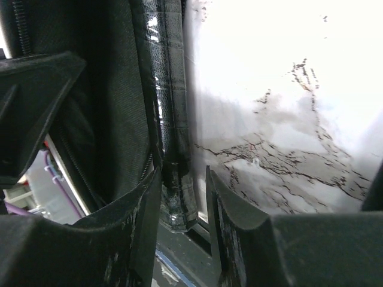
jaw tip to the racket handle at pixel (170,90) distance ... 5.4 centimeters
